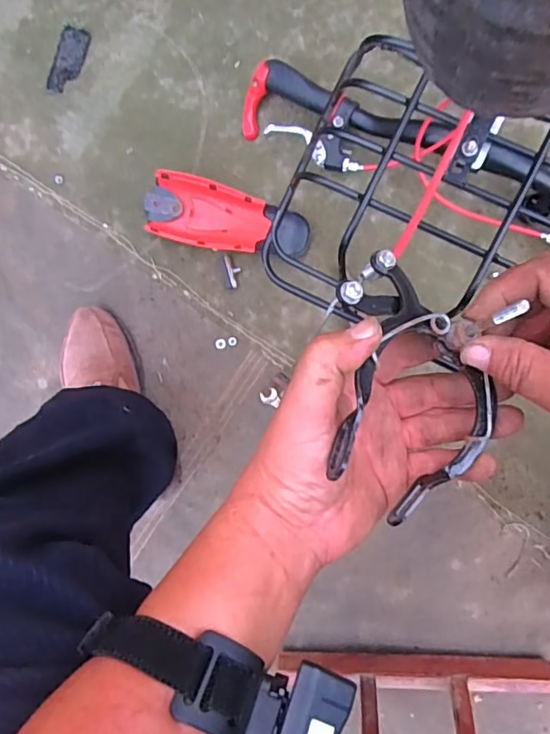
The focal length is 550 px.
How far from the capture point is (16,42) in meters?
0.707

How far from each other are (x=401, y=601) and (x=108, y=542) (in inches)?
16.48

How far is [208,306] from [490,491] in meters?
0.406

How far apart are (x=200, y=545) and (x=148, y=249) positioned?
502 mm

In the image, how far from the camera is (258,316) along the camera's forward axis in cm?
68.6

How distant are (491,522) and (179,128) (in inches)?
24.18

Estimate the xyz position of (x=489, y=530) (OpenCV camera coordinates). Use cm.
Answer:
(25.3, 19.3, 65.0)

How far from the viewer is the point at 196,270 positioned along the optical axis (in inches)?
27.32

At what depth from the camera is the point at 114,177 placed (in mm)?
703

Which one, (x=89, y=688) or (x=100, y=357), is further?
(x=100, y=357)

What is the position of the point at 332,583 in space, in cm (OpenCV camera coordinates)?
(7.0, 26.4, 67.3)

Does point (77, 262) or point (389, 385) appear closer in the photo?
point (389, 385)

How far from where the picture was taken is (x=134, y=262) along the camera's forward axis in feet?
2.317

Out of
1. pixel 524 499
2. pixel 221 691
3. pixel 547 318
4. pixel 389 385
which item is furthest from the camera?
pixel 524 499

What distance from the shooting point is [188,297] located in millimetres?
696

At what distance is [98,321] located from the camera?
2.229ft

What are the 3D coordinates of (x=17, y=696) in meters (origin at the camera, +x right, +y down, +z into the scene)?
(-0.116, 0.149, 0.249)

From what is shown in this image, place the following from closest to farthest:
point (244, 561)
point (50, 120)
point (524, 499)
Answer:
1. point (244, 561)
2. point (524, 499)
3. point (50, 120)

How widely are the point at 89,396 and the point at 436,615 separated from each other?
1.573ft

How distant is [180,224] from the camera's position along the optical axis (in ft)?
2.240

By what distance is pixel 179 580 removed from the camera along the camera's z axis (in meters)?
0.265

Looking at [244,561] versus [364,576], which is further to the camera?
[364,576]

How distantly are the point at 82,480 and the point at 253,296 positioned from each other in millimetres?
345
